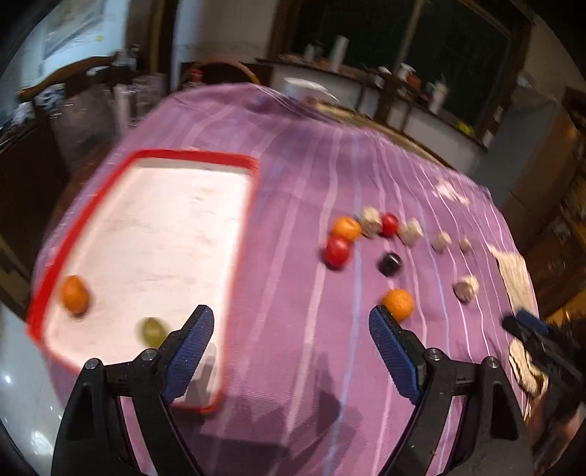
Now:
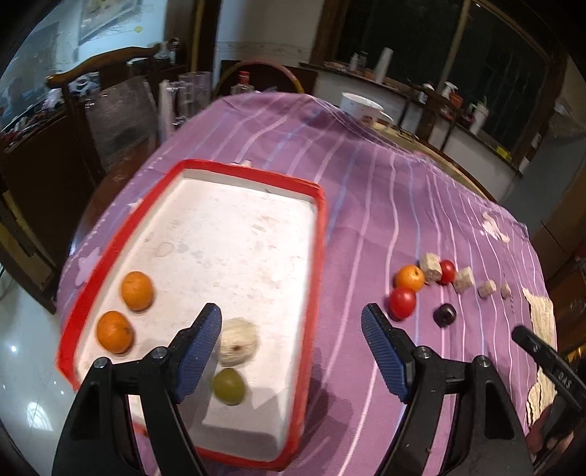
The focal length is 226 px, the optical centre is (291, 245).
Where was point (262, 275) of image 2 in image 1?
[200, 235]
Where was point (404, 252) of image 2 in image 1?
[343, 210]
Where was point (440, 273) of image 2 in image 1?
[379, 224]
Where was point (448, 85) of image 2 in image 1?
[404, 67]
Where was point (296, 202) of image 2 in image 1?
[232, 174]
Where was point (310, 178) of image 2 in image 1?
[246, 153]
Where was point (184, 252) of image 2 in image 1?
[136, 225]
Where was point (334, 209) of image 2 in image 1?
[270, 177]
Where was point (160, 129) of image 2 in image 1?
[119, 130]
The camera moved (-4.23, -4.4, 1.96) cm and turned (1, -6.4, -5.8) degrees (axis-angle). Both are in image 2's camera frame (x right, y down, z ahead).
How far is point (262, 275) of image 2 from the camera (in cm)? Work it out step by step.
Match in image 1: (200, 235)
Lens distortion: too large to triangulate
Depth by eye ≈ 21.8 cm
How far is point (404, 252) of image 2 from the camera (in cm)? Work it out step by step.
Match in image 1: (343, 210)
Lens distortion: too large to triangulate
Depth by eye ≈ 27.4 cm
